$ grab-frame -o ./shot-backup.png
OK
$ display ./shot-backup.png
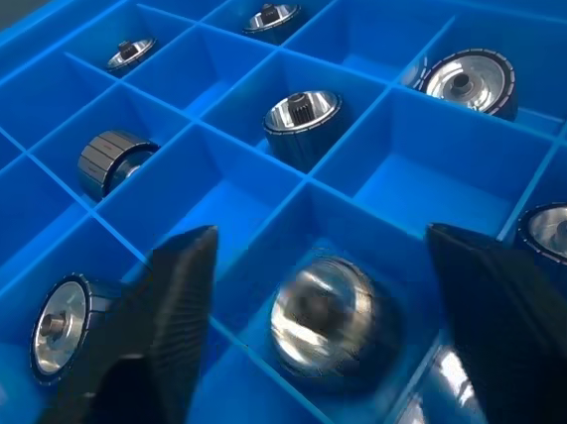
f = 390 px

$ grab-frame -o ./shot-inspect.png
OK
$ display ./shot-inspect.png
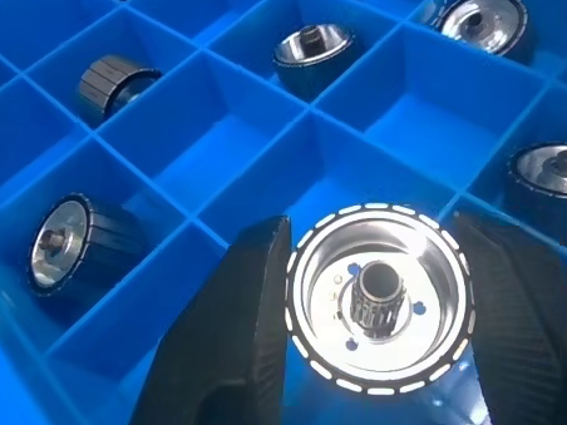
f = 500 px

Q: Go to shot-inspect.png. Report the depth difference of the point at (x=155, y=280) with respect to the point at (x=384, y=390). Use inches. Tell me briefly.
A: 2.3in more distance.
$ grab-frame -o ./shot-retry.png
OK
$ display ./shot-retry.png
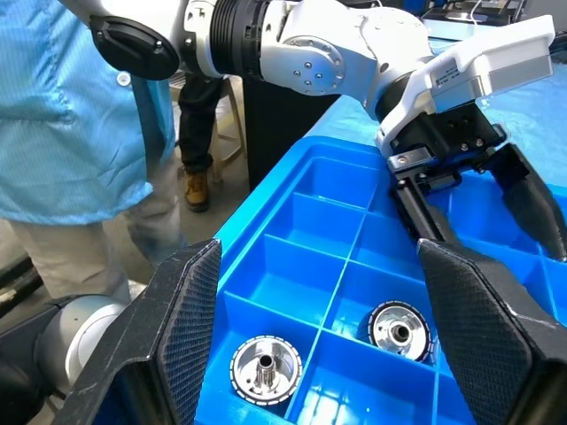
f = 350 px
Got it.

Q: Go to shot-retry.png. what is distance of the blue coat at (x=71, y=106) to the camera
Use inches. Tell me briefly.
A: About 16.8in.
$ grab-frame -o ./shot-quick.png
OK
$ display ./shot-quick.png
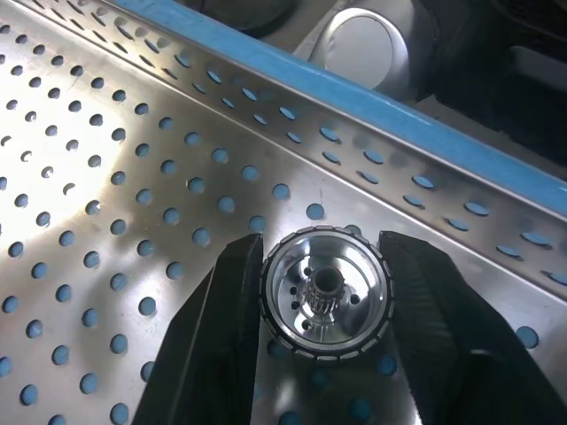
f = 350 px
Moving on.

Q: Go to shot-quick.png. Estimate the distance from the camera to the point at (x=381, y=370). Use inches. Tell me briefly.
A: 3.9in.
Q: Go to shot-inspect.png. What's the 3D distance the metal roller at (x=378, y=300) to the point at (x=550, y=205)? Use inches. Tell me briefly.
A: About 2.9in.
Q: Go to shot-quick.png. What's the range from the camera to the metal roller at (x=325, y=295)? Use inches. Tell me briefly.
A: 3.6in or so.
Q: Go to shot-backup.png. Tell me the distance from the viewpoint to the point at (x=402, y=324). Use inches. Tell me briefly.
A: Roughly 4.6in.
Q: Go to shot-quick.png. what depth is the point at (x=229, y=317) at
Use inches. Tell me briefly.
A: It's 2.6in away.
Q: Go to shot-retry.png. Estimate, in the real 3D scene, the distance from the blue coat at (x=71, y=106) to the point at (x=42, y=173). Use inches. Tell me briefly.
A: ~4.2in
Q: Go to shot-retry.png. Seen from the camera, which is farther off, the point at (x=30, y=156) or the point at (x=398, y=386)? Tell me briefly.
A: The point at (x=30, y=156) lies farther out.
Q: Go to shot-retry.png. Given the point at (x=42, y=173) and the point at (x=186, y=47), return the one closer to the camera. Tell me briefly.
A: Should be the point at (x=186, y=47).
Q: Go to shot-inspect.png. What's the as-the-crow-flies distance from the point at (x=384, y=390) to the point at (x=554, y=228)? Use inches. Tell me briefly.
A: 3.2in or so.
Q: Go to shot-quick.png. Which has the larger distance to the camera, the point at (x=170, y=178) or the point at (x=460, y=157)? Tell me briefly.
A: the point at (x=170, y=178)
